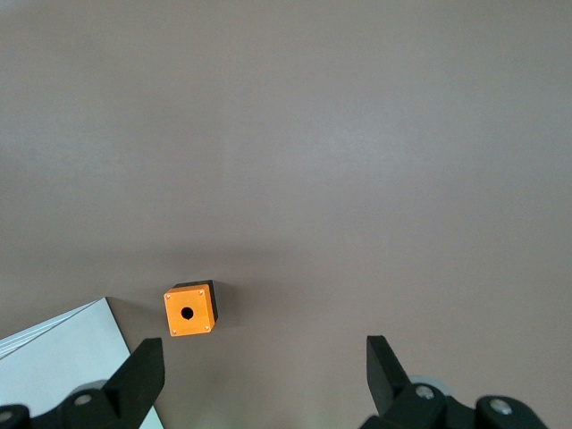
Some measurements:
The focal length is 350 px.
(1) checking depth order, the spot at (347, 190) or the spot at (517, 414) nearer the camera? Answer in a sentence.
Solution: Weighing the spot at (347, 190) against the spot at (517, 414) for camera distance, the nearer is the spot at (517, 414).
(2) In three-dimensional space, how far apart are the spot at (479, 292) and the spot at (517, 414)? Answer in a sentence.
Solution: Measured in 3D, the distance from the spot at (479, 292) to the spot at (517, 414) is 63.0 centimetres.
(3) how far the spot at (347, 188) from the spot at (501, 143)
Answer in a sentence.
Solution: A straight line from the spot at (347, 188) to the spot at (501, 143) would be 28.8 centimetres long.
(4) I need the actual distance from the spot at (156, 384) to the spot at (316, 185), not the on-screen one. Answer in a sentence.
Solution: Taking depth into account, the spot at (156, 384) and the spot at (316, 185) are 51.5 centimetres apart.
